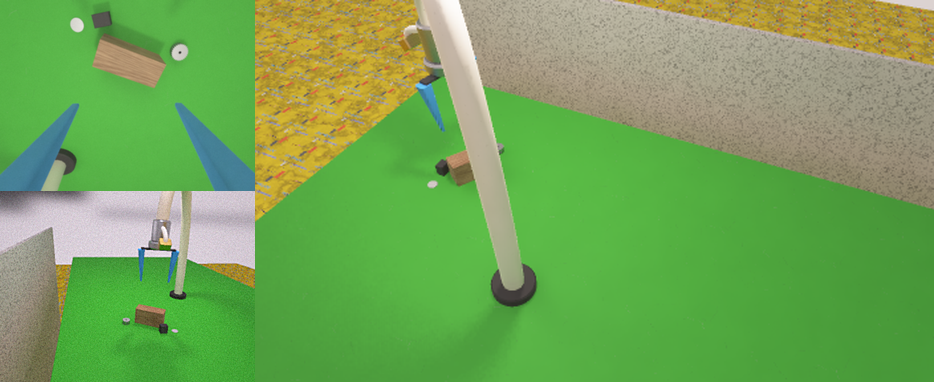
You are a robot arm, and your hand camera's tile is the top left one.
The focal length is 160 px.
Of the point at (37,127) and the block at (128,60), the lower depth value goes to the block at (128,60).
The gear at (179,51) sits 298 mm from the camera.
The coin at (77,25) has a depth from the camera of 286 mm.
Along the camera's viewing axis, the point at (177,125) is 403 mm out.
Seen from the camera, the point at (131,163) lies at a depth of 468 mm.
